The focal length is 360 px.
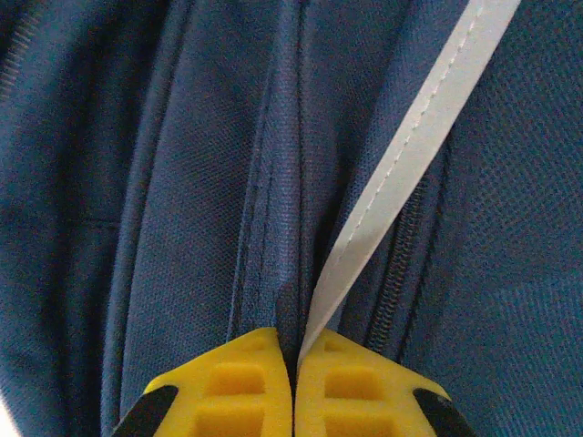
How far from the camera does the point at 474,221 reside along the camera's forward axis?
102mm

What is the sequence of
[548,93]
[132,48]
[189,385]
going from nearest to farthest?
[189,385] < [548,93] < [132,48]

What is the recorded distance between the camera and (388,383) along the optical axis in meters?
0.065

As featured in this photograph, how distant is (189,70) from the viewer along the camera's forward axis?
0.114m

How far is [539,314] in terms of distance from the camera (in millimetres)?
110

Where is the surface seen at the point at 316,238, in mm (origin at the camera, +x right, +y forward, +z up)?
(7, 88, -5)

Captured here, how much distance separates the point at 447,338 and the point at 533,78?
0.079m

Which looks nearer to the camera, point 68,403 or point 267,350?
point 267,350

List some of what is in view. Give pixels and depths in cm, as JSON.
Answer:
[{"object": "backpack", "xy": [182, 182], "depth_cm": 10.9}]

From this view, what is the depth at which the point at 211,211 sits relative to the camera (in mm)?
111

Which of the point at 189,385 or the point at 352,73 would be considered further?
the point at 352,73

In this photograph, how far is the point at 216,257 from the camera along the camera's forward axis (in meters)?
0.113

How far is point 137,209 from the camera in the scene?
0.114 meters

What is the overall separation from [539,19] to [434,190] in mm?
50

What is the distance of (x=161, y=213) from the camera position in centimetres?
11.0

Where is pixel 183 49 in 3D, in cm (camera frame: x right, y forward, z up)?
(-3.4, 11.5, 5.4)

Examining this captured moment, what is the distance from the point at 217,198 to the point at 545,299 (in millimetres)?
106
